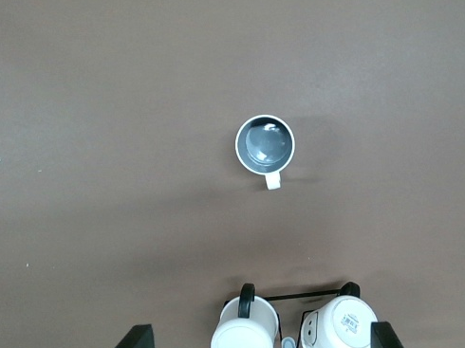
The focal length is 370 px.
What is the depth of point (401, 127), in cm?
59.5
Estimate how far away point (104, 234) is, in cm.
63.4
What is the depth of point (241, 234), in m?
0.633
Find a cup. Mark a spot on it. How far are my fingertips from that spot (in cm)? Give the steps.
Where the fingertips would meet: at (262, 329), depth ~ 16.4 cm
Cup: at (248, 327), depth ~ 49.3 cm
Ahead = object depth - fingertip depth = 49.3 - 16.4 = 32.9 cm
Right of the fingertips ~ -4.2 cm
Down from the fingertips ~ 11.8 cm
Total distance = sqrt(ahead**2 + right**2 + down**2) = sqrt(32.9**2 + (-4.2)**2 + 11.8**2) = 35.2 cm
